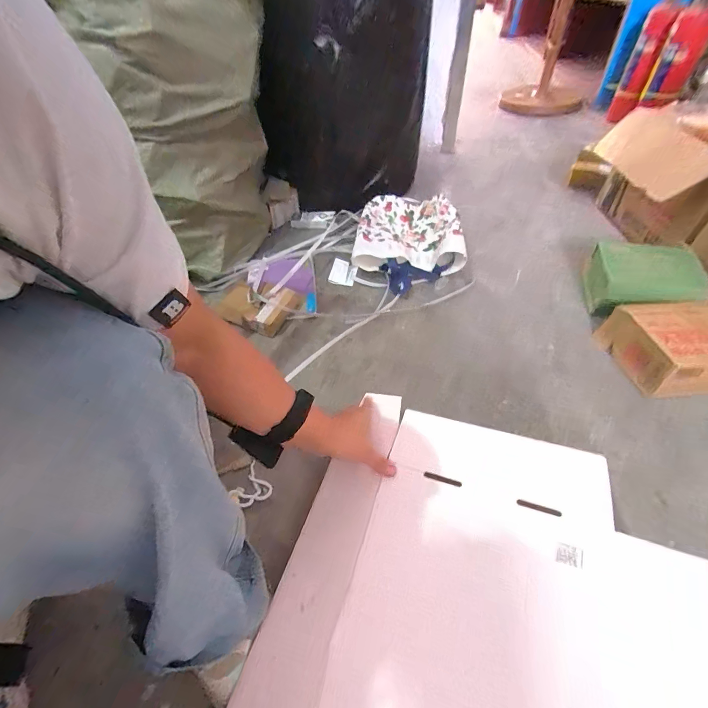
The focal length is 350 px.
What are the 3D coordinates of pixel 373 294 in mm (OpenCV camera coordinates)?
(51, -159, 908)

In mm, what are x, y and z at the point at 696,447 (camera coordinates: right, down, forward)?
(560, 153, 564)

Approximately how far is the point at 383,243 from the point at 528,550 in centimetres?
77.9

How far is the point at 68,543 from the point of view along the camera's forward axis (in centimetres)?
18.7

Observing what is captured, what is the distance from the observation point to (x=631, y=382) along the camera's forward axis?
0.661m

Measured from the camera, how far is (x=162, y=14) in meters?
0.697

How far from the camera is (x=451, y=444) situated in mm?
495

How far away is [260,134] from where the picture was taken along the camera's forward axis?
0.962 meters

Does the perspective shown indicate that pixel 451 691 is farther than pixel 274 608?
No

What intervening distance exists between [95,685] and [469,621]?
44.9 centimetres

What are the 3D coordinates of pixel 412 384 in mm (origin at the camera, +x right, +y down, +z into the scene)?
(123, 63, 722)

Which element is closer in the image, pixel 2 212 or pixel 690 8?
pixel 2 212

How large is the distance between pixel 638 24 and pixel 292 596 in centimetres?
211.9

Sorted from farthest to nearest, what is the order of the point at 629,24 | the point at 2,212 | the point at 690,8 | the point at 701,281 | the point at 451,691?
the point at 629,24, the point at 690,8, the point at 701,281, the point at 451,691, the point at 2,212

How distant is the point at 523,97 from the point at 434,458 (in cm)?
193.1

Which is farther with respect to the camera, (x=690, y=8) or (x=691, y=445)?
(x=690, y=8)

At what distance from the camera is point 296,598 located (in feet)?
1.399

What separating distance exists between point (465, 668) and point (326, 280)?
809 mm

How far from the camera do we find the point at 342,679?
14.93 inches

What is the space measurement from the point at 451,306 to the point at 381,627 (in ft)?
2.124

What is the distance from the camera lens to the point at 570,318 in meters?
0.790

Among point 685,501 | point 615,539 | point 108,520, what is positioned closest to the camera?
point 108,520

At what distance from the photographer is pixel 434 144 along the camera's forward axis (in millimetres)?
1514
